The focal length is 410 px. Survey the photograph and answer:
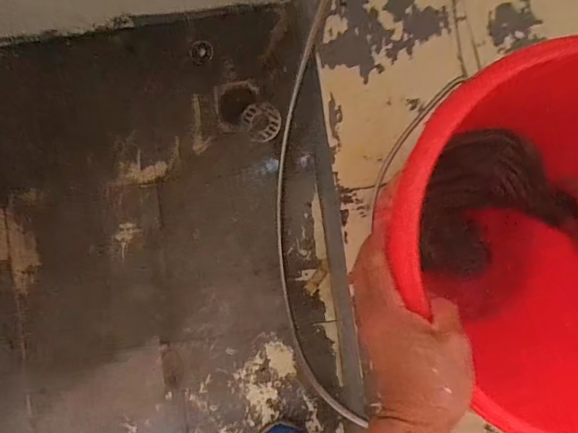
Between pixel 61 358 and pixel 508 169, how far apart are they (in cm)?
84.2

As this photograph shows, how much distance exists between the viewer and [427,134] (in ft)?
0.983

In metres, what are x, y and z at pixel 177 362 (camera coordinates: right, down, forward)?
(-0.210, 0.276, 0.782)

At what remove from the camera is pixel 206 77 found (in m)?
0.767

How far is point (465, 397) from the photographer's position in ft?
0.858

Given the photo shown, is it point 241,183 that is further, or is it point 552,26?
point 241,183

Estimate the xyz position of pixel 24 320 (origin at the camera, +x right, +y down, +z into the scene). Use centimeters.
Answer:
(-51.6, 20.2, 80.6)

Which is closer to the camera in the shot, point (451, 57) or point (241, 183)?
point (451, 57)

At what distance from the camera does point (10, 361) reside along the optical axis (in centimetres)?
79.5

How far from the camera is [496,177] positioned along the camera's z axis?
18.25 inches

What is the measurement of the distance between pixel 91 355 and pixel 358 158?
651 millimetres

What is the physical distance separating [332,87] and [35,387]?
2.584ft

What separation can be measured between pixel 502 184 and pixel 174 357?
63.4cm

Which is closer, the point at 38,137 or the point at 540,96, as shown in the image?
the point at 540,96

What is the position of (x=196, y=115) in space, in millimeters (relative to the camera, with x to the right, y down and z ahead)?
(-174, -189, 776)

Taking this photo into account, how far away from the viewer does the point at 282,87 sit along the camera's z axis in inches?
29.96

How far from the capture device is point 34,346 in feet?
2.654

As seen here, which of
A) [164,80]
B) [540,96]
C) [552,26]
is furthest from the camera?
[164,80]

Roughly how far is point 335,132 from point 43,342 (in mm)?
697

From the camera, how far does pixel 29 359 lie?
31.65 inches

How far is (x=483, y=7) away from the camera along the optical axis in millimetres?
567

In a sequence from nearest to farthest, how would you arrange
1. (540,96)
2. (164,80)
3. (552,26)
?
(540,96), (552,26), (164,80)

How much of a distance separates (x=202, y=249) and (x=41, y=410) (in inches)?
17.39
